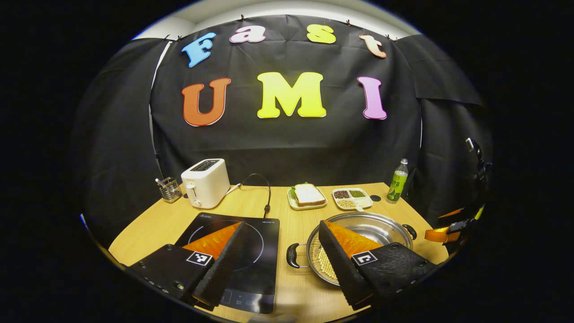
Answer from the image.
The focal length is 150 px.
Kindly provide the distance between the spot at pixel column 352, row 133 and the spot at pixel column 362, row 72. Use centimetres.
approx 46.7 centimetres
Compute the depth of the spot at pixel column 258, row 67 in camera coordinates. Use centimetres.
It's 61.6 centimetres away.
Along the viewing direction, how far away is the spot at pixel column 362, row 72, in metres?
That's 0.602 metres.
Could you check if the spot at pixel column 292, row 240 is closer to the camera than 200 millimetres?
No.
